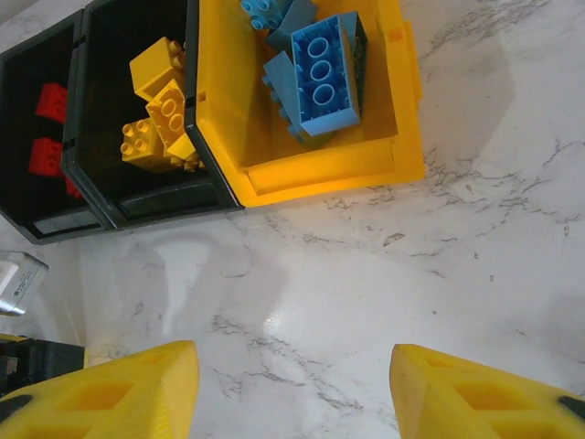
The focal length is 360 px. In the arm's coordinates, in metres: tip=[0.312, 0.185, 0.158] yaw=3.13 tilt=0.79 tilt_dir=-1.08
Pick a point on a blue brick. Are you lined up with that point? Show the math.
Blue brick: pixel (322, 50)
Going straight down, the gripper lands at: (399, 333)
Error right in the image ≈ -0.024 m
Error up in the image ≈ 0.168 m
Image right, in the arm's axes = (cos(yaw), sin(yaw)) = (cos(3.13), sin(3.13)) = (-1.000, 0.012)
Image up, in the arm's axes = (-sin(yaw), cos(yaw)) = (-0.012, -1.000)
Move = error right × image right + error up × image up = -0.024 × (-1.000, 0.012) + 0.168 × (-0.012, -1.000) = (0.022, -0.168) m
Target = tip + move = (0.312, 0.185) + (0.022, -0.168) = (0.334, 0.017) m
Length of the move = √(0.022² + (-0.168)²) = 0.169 m
Lined up (within 0.02 m)? 0.169 ≥ 0.02, so no
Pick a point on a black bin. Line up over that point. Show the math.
Black bin: pixel (37, 205)
Going straight down, the gripper lands at: (399, 333)
Error right in the image ≈ -0.324 m
Error up in the image ≈ 0.112 m
Image right, in the arm's axes = (cos(yaw), sin(yaw)) = (cos(3.13), sin(3.13)) = (-1.000, 0.012)
Image up, in the arm's axes = (-sin(yaw), cos(yaw)) = (-0.012, -1.000)
Move = error right × image right + error up × image up = -0.324 × (-1.000, 0.012) + 0.112 × (-0.012, -1.000) = (0.323, -0.116) m
Target = tip + move = (0.312, 0.185) + (0.323, -0.116) = (0.635, 0.069) m
Length of the move = √(0.323² + (-0.116)²) = 0.343 m
Lined up before the move (within 0.02 m)? 0.343 ≥ 0.02, so no
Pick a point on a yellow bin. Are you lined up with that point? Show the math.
Yellow bin: pixel (267, 166)
Going straight down, the gripper lands at: (399, 333)
Error right in the image ≈ -0.064 m
Error up in the image ≈ 0.101 m
Image right, in the arm's axes = (cos(yaw), sin(yaw)) = (cos(3.13), sin(3.13)) = (-1.000, 0.012)
Image up, in the arm's axes = (-sin(yaw), cos(yaw)) = (-0.012, -1.000)
Move = error right × image right + error up × image up = -0.064 × (-1.000, 0.012) + 0.101 × (-0.012, -1.000) = (0.063, -0.102) m
Target = tip + move = (0.312, 0.185) + (0.063, -0.102) = (0.375, 0.083) m
Length of the move = √(0.063² + (-0.102)²) = 0.120 m
Lined up (within 0.02 m)? 0.120 ≥ 0.02, so no
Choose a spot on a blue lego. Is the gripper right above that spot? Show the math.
Blue lego: pixel (302, 14)
Going straight down, the gripper lands at: (399, 333)
Error right in the image ≈ -0.045 m
Error up in the image ≈ 0.219 m
Image right, in the arm's axes = (cos(yaw), sin(yaw)) = (cos(3.13), sin(3.13)) = (-1.000, 0.012)
Image up, in the arm's axes = (-sin(yaw), cos(yaw)) = (-0.012, -1.000)
Move = error right × image right + error up × image up = -0.045 × (-1.000, 0.012) + 0.219 × (-0.012, -1.000) = (0.042, -0.220) m
Target = tip + move = (0.312, 0.185) + (0.042, -0.220) = (0.354, -0.035) m
Length of the move = √(0.042² + (-0.220)²) = 0.224 m
Lined up (within 0.02 m)? 0.224 ≥ 0.02, so no
